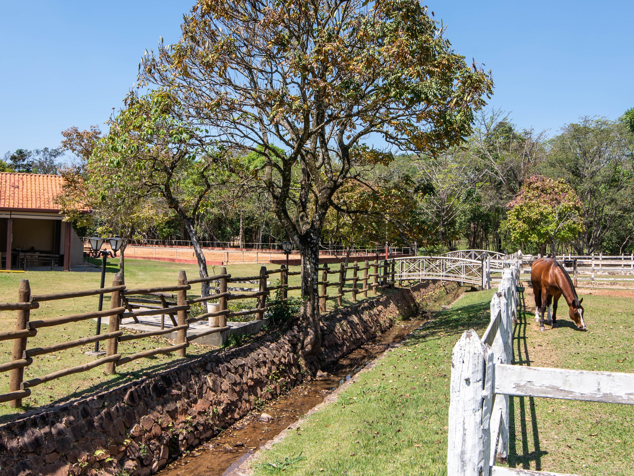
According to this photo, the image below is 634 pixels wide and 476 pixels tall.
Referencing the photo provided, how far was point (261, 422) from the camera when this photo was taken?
9238 mm

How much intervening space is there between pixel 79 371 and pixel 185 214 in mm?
6896

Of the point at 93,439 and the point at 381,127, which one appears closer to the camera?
the point at 93,439

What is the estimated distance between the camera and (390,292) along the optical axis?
21.4 metres

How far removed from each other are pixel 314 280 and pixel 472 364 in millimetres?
9605

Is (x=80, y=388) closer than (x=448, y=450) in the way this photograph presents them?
No

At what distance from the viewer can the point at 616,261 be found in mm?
30332

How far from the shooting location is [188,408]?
27.3 feet

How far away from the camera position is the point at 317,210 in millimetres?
12865

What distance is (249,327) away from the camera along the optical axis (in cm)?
1254

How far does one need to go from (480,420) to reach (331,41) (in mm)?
9510

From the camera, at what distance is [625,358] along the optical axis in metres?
8.68

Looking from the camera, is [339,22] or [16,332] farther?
[339,22]

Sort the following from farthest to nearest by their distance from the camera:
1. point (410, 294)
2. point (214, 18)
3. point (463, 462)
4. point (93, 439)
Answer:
point (410, 294), point (214, 18), point (93, 439), point (463, 462)

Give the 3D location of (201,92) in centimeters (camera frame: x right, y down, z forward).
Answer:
(-260, -326, 1224)

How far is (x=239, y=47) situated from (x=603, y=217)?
127 ft

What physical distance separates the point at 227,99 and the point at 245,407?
21.7ft

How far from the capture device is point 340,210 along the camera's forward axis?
1336 centimetres

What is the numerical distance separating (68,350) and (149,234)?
48832mm

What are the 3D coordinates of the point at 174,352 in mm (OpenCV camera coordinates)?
(-2726, 2192, 10441)

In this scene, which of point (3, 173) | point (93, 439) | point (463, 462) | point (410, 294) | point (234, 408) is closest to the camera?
point (463, 462)

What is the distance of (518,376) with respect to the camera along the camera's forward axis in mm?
3090

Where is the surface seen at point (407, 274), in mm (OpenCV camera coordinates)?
(4272, 1727, 25432)
